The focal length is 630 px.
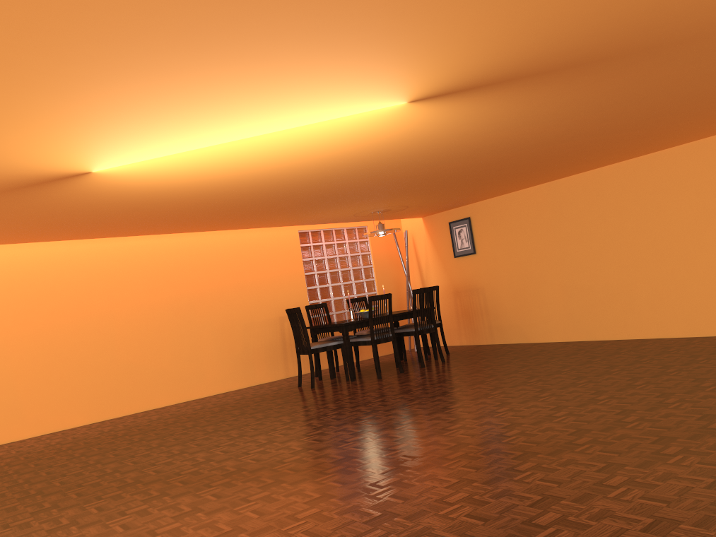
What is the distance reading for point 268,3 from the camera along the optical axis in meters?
1.84

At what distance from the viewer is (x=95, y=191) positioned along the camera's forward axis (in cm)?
392

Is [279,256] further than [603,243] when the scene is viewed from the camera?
Yes

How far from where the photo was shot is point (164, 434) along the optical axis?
15.8 ft

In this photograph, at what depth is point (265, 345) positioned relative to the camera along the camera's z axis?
718 centimetres

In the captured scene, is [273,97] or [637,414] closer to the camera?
[273,97]

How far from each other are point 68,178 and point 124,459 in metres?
1.85

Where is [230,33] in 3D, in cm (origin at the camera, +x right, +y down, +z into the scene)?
(-41, -75, 200)

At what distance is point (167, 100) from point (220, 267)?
4.57m

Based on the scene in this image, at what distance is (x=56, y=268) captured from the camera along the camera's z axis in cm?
598

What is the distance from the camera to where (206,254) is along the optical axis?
22.6ft

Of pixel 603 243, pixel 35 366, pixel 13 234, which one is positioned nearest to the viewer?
pixel 13 234

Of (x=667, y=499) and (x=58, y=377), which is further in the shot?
(x=58, y=377)

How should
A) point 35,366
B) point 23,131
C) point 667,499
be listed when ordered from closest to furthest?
point 667,499 → point 23,131 → point 35,366

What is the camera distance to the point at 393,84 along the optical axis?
2.74 metres

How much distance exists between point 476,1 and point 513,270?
541cm

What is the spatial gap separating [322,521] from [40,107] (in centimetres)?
190

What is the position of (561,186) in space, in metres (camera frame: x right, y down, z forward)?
(2.13, -0.86, 6.57)

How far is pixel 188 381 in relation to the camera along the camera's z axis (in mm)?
6597

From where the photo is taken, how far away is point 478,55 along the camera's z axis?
254 centimetres

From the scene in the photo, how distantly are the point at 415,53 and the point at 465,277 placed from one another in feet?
18.3

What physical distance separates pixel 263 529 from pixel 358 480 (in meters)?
0.58

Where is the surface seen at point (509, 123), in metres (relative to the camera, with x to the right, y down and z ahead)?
(0.92, -0.88, 3.78)
